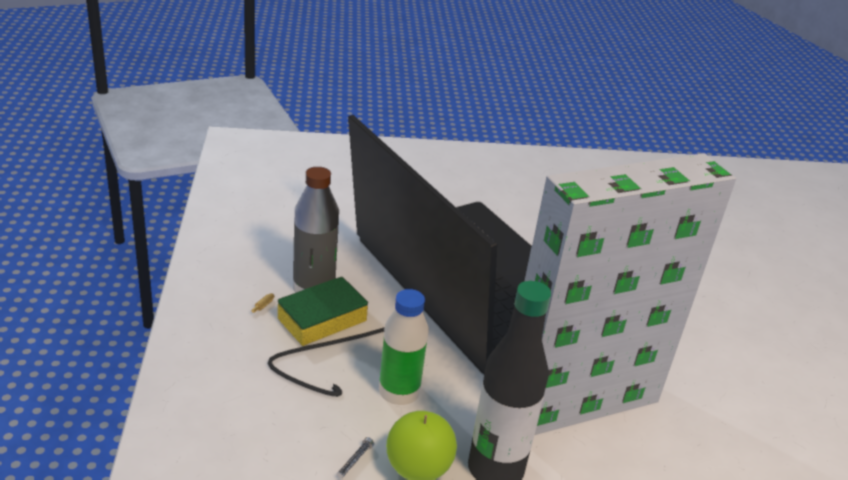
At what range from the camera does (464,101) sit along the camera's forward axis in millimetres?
3461

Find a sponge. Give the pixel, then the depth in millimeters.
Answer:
[322, 310], 1052 millimeters

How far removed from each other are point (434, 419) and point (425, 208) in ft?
0.813

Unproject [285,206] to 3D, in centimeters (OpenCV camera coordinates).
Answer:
(-19.9, -4.8, 128.2)

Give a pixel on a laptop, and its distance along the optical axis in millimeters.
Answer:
(437, 246), 1017 millimeters

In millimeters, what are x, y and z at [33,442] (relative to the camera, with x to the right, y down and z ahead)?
(-829, 430, 1898)

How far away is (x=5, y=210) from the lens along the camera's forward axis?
2.572 m

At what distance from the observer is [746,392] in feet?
3.465

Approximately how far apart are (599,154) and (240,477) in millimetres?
874

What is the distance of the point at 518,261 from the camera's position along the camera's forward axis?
1208mm

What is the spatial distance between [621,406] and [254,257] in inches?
19.87

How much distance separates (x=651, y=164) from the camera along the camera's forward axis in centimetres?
86.0

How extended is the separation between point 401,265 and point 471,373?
175mm

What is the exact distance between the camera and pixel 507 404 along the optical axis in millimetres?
834

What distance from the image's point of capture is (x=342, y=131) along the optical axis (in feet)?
10.379

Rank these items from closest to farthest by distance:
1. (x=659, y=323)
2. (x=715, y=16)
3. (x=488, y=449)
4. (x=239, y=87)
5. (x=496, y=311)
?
(x=488, y=449) < (x=659, y=323) < (x=496, y=311) < (x=239, y=87) < (x=715, y=16)

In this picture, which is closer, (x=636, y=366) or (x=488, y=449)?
(x=488, y=449)

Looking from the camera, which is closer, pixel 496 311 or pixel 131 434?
pixel 131 434

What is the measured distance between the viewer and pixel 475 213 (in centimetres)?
129.5
